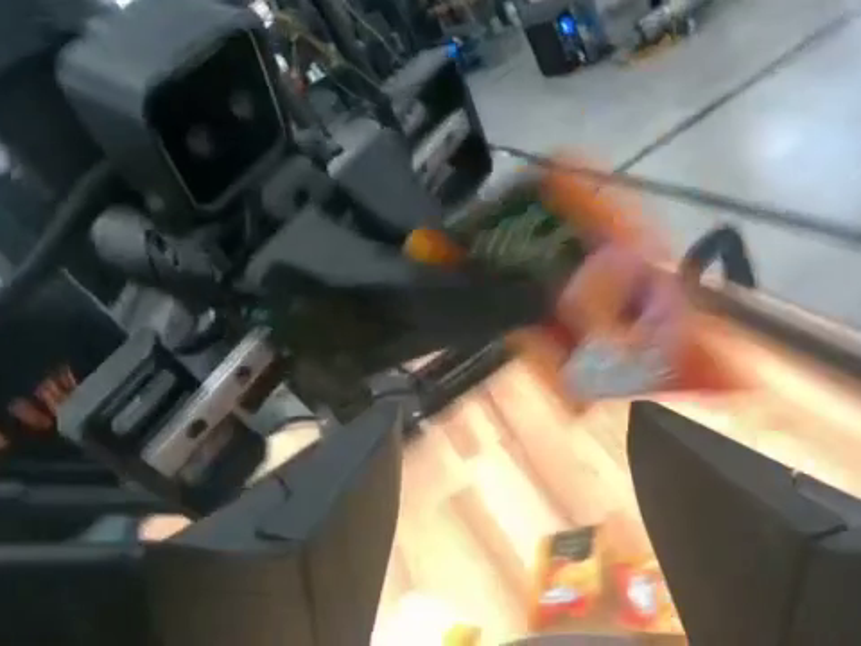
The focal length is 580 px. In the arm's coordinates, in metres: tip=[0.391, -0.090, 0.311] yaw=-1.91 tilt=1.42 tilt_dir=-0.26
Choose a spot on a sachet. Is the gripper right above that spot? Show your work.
Sachet: at (616, 314)
Going straight down, the gripper lands: below the picture
Gap right in the picture ≈ 0.024 m
Gap up in the picture ≈ 0.040 m
Picture right, in the arm's axes = (cos(yaw), sin(yaw)) = (cos(-1.91), sin(-1.91)) = (-0.333, -0.943)
Picture up, in the arm's axes = (-sin(yaw), cos(yaw)) = (0.943, -0.333)
Move = gap right * picture right + gap up * picture up = 0.024 * (-0.333, -0.943) + 0.040 * (0.943, -0.333) = (0.030, -0.036) m
New position = tip + move = (0.391, -0.090) + (0.030, -0.036) = (0.421, -0.126) m
Distance to move = sqrt(0.030^2 + (-0.036)^2) = 0.047 m
Lined up (within 0.02 m)? 0.047 >= 0.02, so no
